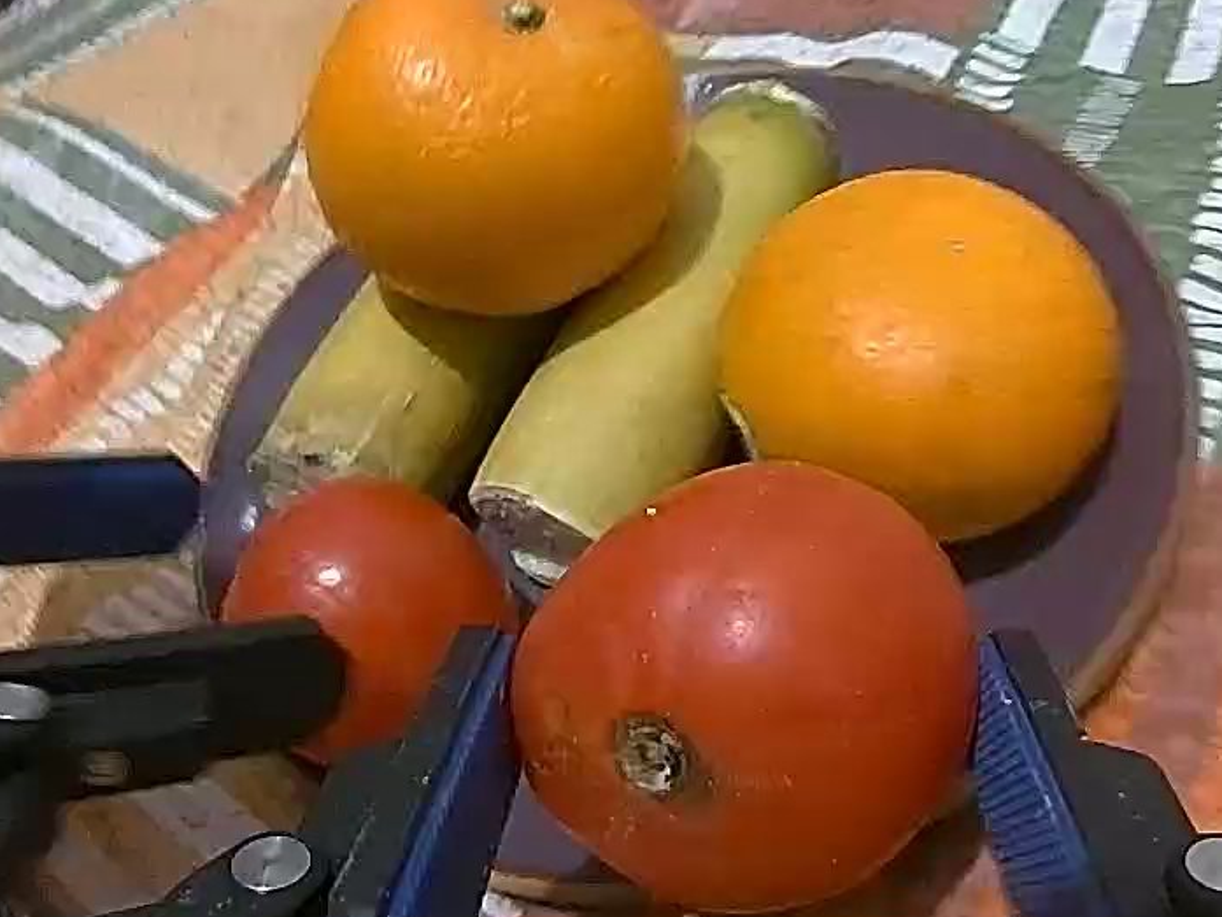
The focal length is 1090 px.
(1) After turning this image a quarter turn clockwise, is the big orange @ 490,130 below or above the red tomato @ 744,691?
[A] above
[B] below
Solution: [A]
(2) In a photo editor, should I drag the big orange @ 490,130 right or left to bring it horizontally closer to the red tomato @ 744,691?
[A] right
[B] left
Solution: [A]
(3) A laser rangefinder at the camera fires one pulse that strikes both the red tomato @ 744,691 and the big orange @ 490,130. Does the reflection off the red tomato @ 744,691 come back later?
[A] yes
[B] no
Solution: [B]
(4) Leaving out the nearer of the big orange @ 490,130 and the red tomato @ 744,691 to the camera, is the big orange @ 490,130 the one left?
[A] no
[B] yes
Solution: [B]
